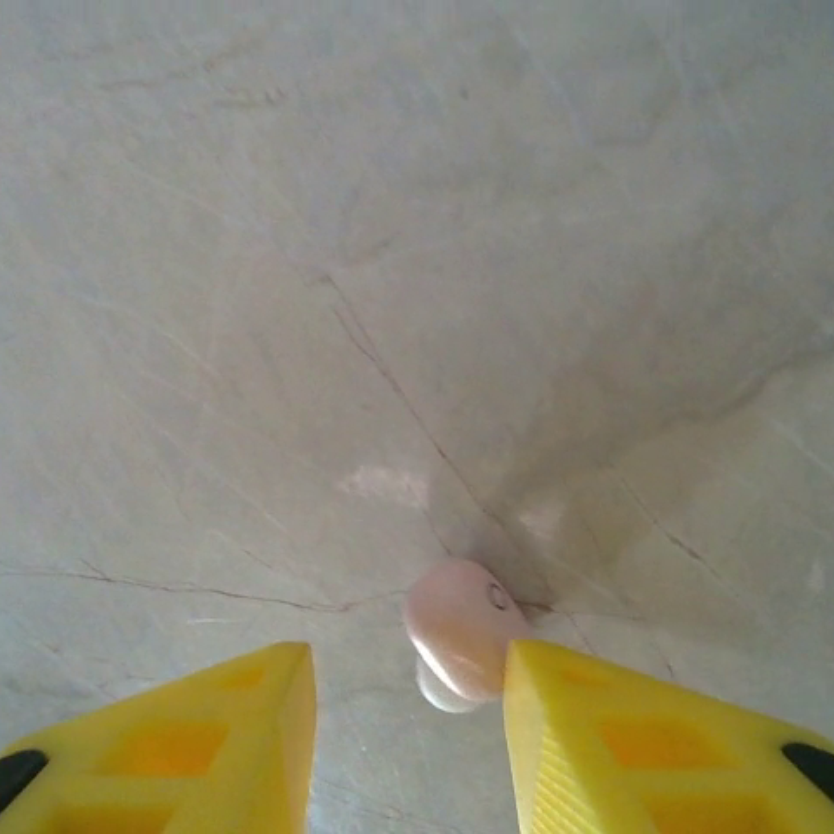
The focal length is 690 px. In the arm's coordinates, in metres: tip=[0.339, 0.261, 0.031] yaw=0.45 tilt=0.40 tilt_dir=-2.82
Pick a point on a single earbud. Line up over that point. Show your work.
Single earbud: at (457, 631)
Where the gripper would land: (424, 647)
Error right in the picture ≈ 0.005 m
Error up in the picture ≈ 0.003 m
Picture right, in the arm's axes = (cos(yaw), sin(yaw)) = (cos(0.45), sin(0.45)) = (0.900, 0.435)
Picture up, in the arm's axes = (-sin(yaw), cos(yaw)) = (-0.435, 0.900)
Move = error right × picture right + error up × picture up = 0.005 × (0.900, 0.435) + 0.003 × (-0.435, 0.900) = (0.003, 0.005) m
Target = tip + move = (0.339, 0.261) + (0.003, 0.005) = (0.342, 0.266) m
Length of the move = √(0.003² + 0.005²) = 0.006 m
Lined up before the move (within 0.02 m)? 0.006 < 0.02, so yes
